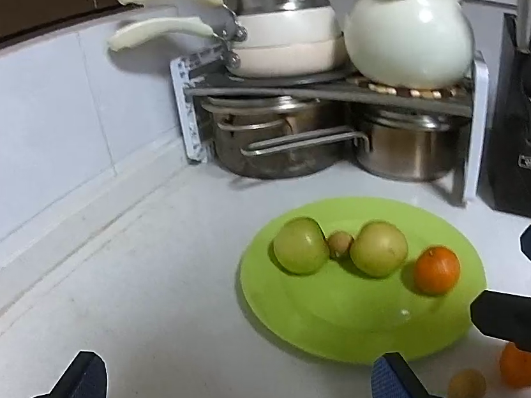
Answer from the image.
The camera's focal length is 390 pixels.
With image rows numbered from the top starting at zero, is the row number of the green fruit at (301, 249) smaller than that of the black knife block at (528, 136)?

no

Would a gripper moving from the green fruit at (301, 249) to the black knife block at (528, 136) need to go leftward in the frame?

no

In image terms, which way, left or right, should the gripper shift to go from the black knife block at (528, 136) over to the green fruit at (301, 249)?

left

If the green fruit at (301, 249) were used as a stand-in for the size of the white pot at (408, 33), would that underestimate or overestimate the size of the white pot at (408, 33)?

underestimate

